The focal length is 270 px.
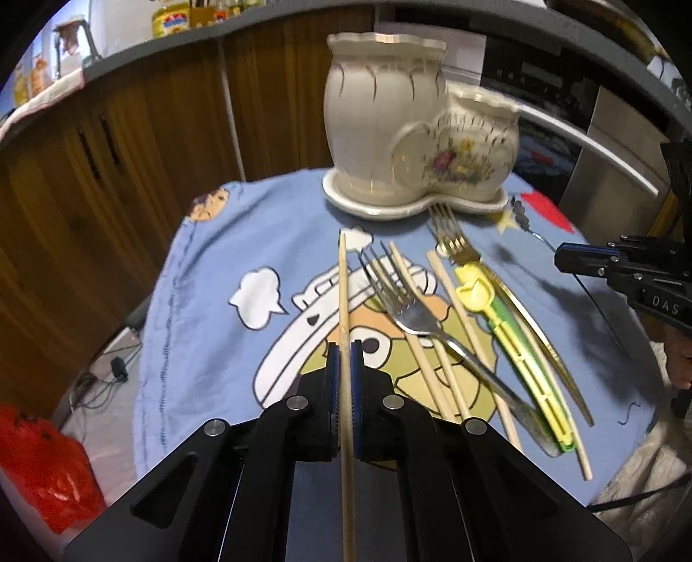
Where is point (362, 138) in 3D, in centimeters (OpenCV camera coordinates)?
(1.1, -9.7, 15.8)

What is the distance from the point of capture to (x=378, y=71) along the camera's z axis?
0.122 meters

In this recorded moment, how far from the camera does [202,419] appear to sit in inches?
4.53

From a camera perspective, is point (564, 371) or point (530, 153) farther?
point (530, 153)

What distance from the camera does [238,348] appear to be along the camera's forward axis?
0.475 ft

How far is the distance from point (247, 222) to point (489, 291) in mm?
198

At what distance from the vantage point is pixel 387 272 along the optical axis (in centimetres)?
18.6

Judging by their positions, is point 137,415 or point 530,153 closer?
point 137,415

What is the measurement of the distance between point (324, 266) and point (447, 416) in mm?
127

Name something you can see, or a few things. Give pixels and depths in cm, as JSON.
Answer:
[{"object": "wooden chopstick", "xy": [344, 294], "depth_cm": 16.9}, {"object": "cream double-pot ceramic holder", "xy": [389, 130], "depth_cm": 14.7}, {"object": "blue cartoon cloth", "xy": [208, 277], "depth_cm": 17.7}, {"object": "gold fork", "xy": [450, 238], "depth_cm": 20.7}, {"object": "yellow-green utensil", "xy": [510, 333], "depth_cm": 14.5}, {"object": "steel fork", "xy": [402, 303], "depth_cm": 16.5}]

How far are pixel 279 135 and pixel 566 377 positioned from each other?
0.739 metres

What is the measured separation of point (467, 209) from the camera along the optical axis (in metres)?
0.215

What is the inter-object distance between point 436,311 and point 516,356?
61mm

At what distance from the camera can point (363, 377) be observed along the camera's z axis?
9.4cm

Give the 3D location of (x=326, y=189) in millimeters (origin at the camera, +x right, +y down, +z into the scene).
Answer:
(-17, -82, 216)

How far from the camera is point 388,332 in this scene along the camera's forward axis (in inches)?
6.18

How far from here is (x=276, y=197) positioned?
0.770 feet

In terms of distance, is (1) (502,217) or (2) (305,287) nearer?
(2) (305,287)
